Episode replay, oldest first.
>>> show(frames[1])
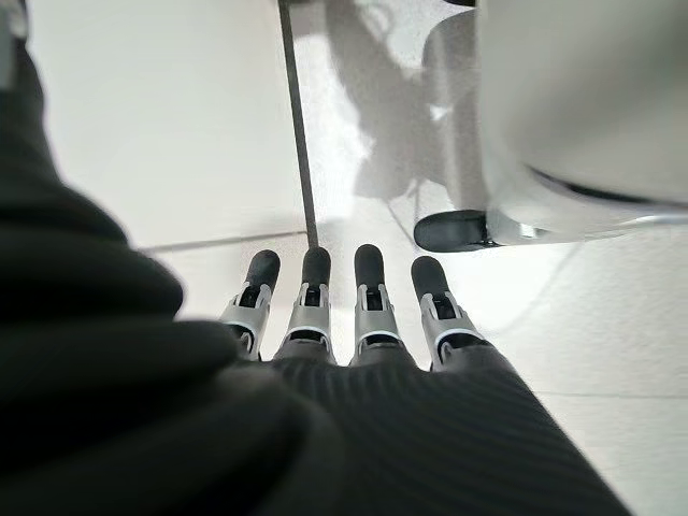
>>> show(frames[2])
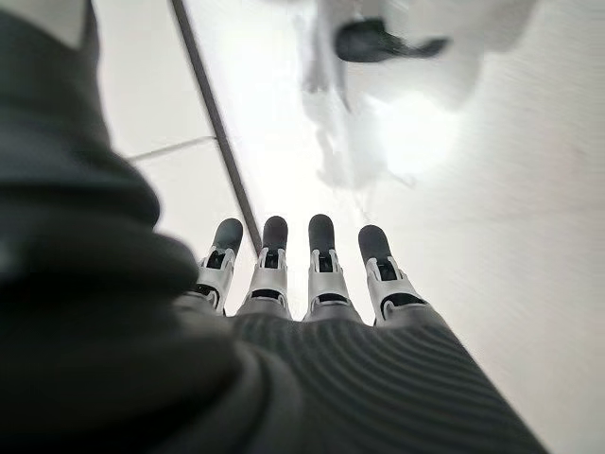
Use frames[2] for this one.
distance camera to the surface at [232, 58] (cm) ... 56
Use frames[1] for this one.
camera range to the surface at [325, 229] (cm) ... 60
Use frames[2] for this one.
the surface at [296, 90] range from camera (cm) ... 55
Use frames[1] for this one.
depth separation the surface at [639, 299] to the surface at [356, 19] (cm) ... 9
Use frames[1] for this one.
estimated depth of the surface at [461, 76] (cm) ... 50
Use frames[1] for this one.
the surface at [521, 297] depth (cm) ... 50
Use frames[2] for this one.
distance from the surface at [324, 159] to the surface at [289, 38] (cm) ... 23
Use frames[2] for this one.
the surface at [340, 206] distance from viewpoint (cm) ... 62
